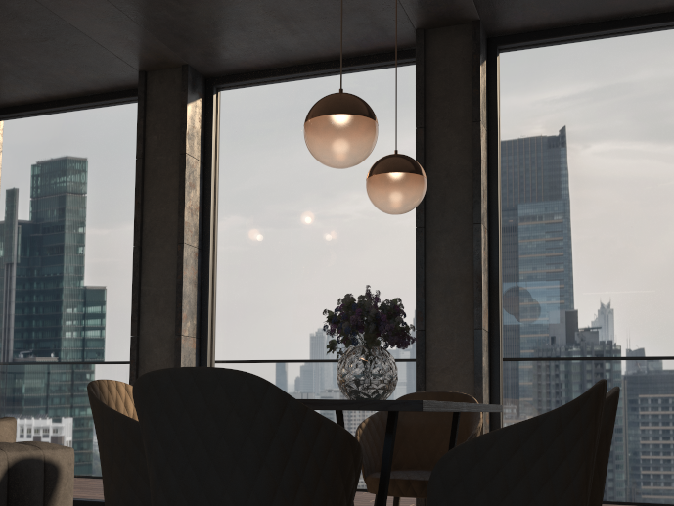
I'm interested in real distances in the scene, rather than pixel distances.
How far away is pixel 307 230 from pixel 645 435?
2.37 m

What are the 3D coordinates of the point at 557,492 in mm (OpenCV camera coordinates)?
(564, 615, 2206)

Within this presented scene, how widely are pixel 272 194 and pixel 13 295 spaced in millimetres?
2172

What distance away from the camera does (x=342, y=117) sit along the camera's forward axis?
271cm

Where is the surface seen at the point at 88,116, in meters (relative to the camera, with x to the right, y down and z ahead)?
(-1.83, -1.00, 6.36)

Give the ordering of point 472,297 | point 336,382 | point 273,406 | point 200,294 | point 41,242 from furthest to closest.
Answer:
1. point 41,242
2. point 200,294
3. point 336,382
4. point 472,297
5. point 273,406

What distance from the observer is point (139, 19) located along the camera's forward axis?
5.15 metres

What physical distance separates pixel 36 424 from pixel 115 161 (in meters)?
1.99

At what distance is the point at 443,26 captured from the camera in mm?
5300

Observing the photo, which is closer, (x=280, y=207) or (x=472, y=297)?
(x=472, y=297)

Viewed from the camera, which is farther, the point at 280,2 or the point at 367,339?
the point at 280,2

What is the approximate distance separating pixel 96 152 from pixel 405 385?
2.85 metres

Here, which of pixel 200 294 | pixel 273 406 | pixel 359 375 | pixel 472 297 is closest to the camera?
pixel 273 406

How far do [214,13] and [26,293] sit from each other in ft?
8.51

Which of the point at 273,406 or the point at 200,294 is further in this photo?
the point at 200,294

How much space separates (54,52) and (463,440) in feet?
11.9

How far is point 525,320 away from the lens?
511 cm

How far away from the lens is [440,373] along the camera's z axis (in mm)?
4940

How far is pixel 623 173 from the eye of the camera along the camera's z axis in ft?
16.7

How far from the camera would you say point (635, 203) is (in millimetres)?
5035

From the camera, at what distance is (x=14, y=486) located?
3037 mm

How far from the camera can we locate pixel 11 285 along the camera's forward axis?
6341 mm

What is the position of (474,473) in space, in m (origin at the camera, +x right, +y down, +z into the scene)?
(0.36, 0.57, 2.21)
